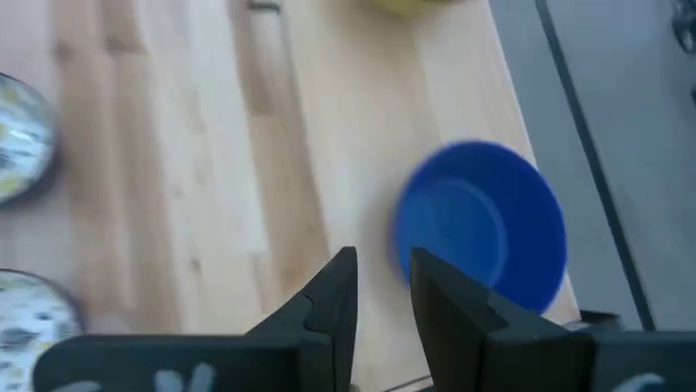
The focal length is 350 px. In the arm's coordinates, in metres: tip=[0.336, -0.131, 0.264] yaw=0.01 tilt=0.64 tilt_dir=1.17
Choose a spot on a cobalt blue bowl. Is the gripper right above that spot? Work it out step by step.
Cobalt blue bowl: pixel (482, 222)
Going straight down, the gripper lands at: (282, 270)
Offset right in the picture ≈ 0.139 m
Offset up in the picture ≈ 0.036 m
Picture right, in the arm's axes = (cos(yaw), sin(yaw)) = (cos(0.01), sin(0.01)) = (1.000, 0.010)
Picture up, in the arm's axes = (-sin(yaw), cos(yaw)) = (-0.010, 1.000)
Move = offset right × picture right + offset up × picture up = 0.139 × (1.000, 0.010) + 0.036 × (-0.010, 1.000) = (0.139, 0.037) m
New position = tip + move = (0.336, -0.131) + (0.139, 0.037) = (0.475, -0.094) m
Length of the move = √(0.139² + 0.037²) = 0.144 m
Lined up (within 0.02 m)? 0.144 ≥ 0.02, so no
